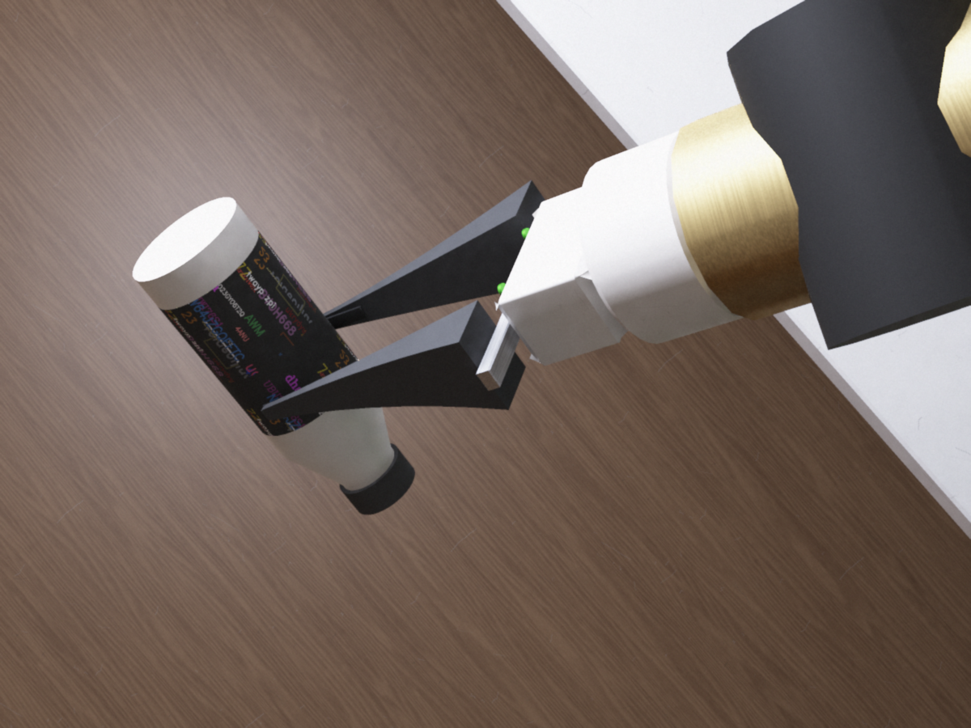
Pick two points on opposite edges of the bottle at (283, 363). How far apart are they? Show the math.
Physical span ≈ 14.8 cm
Edge pixels: (172, 224), (395, 503)
Span in pixels = √((395 - 172)² + (503 - 224)²) = 357 px
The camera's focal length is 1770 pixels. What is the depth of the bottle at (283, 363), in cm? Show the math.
Distance from the camera = focal length · physical span / span in pixels = 1770 · 14.8 / 357 = 73.4 cm
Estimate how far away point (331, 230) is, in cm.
165.8
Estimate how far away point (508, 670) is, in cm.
162.2
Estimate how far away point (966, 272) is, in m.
0.528
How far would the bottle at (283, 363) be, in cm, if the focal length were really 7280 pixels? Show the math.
Distance from the camera = focal length · physical span / span in pixels = 7280 · 14.8 / 357 = 301.8 cm
